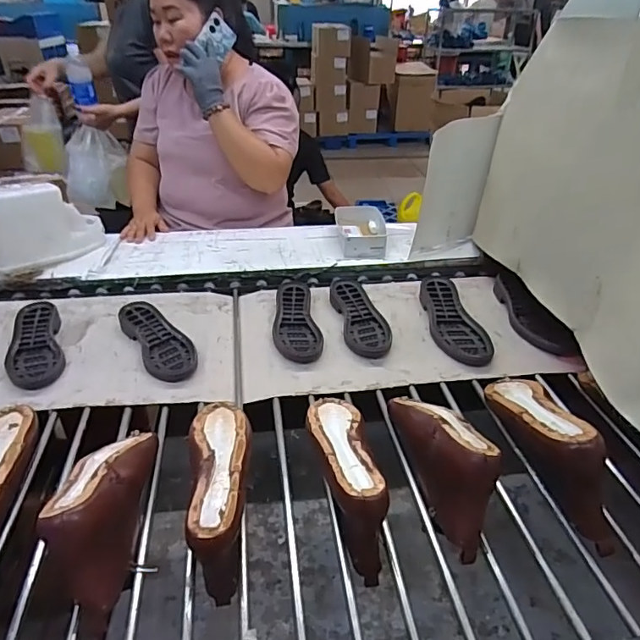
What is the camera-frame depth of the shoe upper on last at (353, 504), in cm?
67.0
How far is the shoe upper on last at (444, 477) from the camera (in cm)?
66.9
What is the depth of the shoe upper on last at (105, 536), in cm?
58.8
